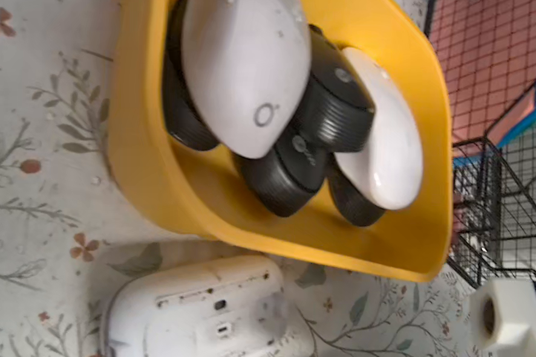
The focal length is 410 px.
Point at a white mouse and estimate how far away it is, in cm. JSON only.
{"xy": [245, 25], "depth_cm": 17.0}
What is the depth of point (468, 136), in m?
0.356
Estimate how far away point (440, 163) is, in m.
0.302
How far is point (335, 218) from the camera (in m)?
0.303
